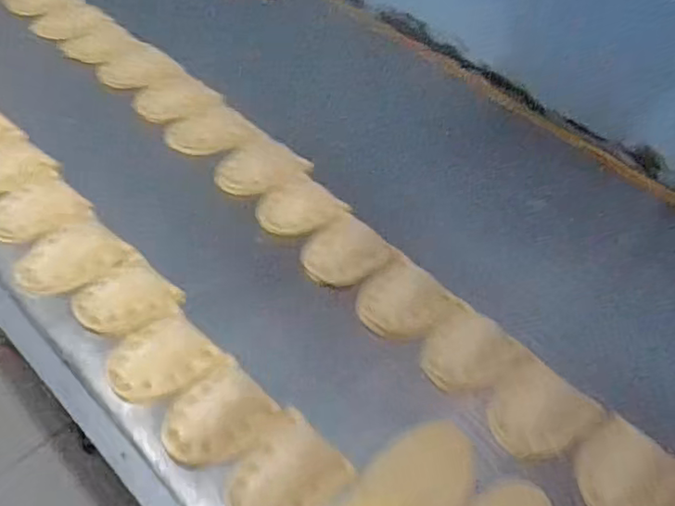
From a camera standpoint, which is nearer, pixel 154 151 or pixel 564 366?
pixel 154 151

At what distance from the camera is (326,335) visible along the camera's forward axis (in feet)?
2.262

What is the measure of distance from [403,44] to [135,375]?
78.5cm

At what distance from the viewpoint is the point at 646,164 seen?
87.7cm

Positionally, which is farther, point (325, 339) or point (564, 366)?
point (564, 366)

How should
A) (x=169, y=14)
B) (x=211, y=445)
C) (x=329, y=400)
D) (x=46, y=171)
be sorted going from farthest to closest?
(x=169, y=14), (x=46, y=171), (x=329, y=400), (x=211, y=445)

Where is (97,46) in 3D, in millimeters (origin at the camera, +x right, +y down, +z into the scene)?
(-392, -337, 987)

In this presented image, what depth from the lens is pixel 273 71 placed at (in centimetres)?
126.8

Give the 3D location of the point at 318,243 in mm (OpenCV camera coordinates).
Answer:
(-24, -12, 750)

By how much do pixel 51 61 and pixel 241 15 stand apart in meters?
0.437

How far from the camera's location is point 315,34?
1.213m

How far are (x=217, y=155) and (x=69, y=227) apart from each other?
219 millimetres

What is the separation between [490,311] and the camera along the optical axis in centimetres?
118.1

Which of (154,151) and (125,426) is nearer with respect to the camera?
(125,426)

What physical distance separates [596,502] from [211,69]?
1103 millimetres

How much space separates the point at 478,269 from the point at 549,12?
46.3 centimetres

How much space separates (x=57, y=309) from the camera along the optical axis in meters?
0.673

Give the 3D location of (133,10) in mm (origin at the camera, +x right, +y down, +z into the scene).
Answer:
(-436, -520, 1293)

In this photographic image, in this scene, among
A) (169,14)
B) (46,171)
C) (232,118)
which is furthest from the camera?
(169,14)

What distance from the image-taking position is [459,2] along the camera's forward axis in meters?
1.047

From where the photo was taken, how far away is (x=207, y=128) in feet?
2.858

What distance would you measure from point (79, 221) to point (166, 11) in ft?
2.334

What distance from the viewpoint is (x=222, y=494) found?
555 millimetres
